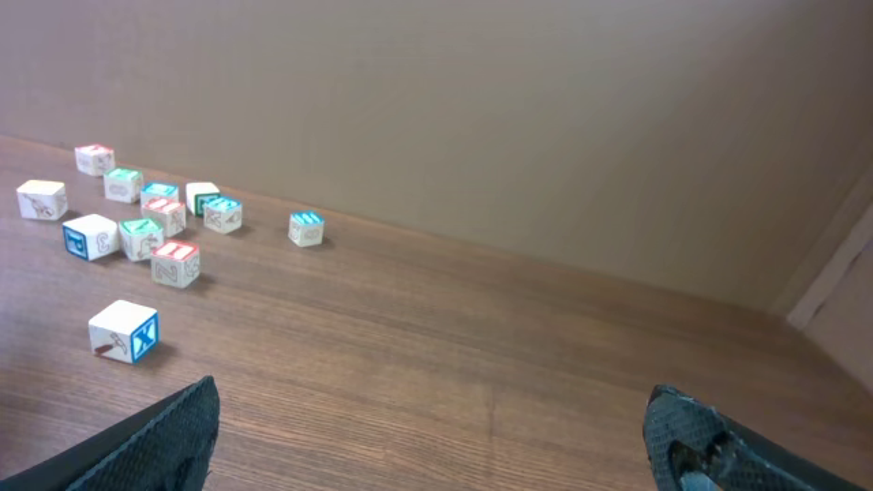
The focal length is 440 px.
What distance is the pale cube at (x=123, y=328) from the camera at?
Its depth is about 303 mm.
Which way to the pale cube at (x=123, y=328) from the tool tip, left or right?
Left, as far as I can tell.
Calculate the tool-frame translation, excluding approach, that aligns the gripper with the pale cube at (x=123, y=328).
It's 215 mm to the left and 107 mm down in the gripper's frame.
